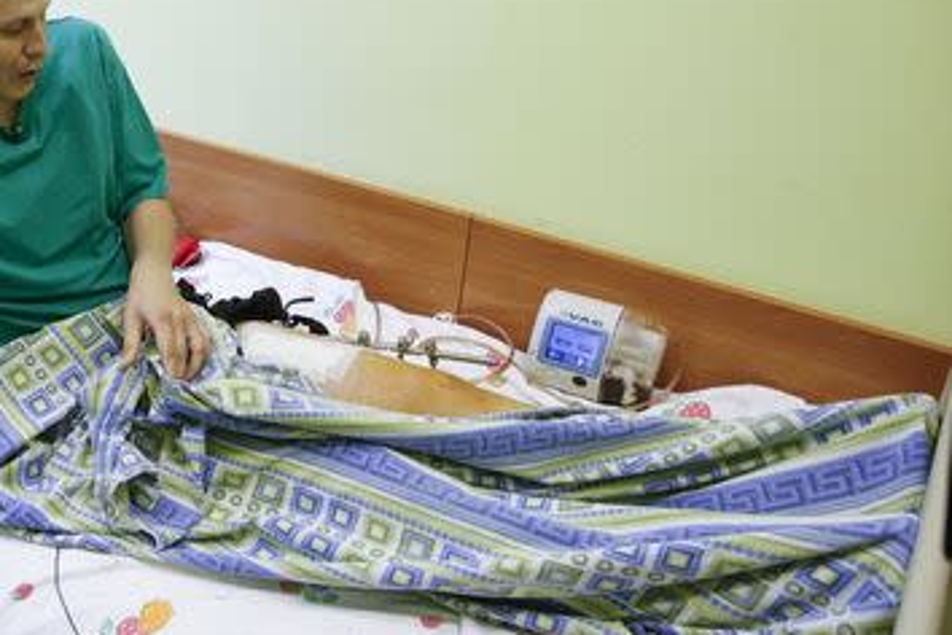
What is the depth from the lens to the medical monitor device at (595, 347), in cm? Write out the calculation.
Opposite edges: (531, 331), (660, 367)
Physical size parallel to the image plane ≈ 20.1 cm
Size in pixels = √((660 - 531)² + (367 - 331)²) = 134 px
Focal length ≈ 1070 px
Distance from the camera = focal length · physical size / size in pixels = 1070 · 20.1 / 134 = 160.5 cm
